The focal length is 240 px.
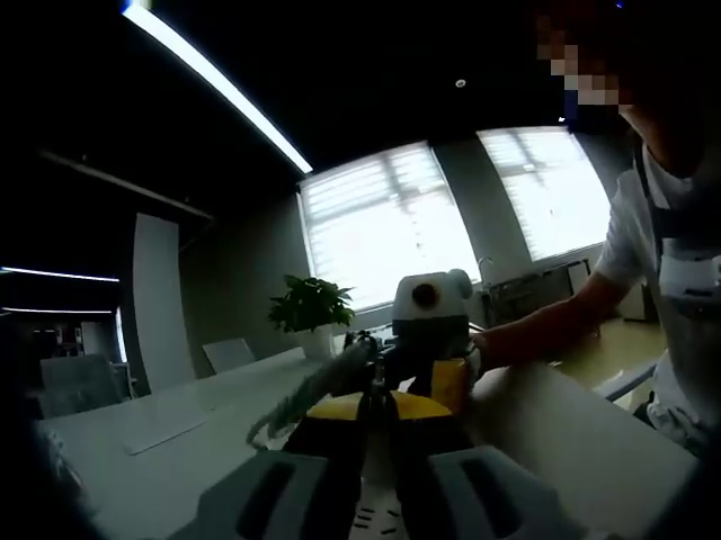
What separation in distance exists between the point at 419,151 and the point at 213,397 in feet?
10.074

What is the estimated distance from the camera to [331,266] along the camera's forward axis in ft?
9.060

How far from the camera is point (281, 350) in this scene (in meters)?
2.776

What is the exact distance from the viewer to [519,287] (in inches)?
84.38

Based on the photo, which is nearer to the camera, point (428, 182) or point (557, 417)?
point (557, 417)

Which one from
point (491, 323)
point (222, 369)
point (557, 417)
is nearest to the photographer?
point (557, 417)

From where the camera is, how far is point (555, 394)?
179 mm

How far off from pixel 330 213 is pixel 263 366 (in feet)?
7.173

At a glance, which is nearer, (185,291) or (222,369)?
(222,369)

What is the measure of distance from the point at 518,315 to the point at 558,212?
1423 mm

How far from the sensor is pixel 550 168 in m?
2.206

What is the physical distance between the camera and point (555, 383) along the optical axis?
0.200m

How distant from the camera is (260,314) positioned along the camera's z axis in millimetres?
2878

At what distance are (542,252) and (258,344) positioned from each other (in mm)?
3696

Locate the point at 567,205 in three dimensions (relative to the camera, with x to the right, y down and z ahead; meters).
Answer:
(2.441, -0.994, 2.136)

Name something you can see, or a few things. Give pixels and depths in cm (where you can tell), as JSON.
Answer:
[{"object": "flat pale bar", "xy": [163, 433]}, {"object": "potted plant", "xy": [310, 306], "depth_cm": 97.3}, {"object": "pale braided cable", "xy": [304, 394]}, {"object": "forearm", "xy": [541, 329], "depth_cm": 29.0}]

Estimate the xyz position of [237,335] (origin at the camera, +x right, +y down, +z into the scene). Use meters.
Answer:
(-1.927, 0.732, 2.942)

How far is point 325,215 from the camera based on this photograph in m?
2.824
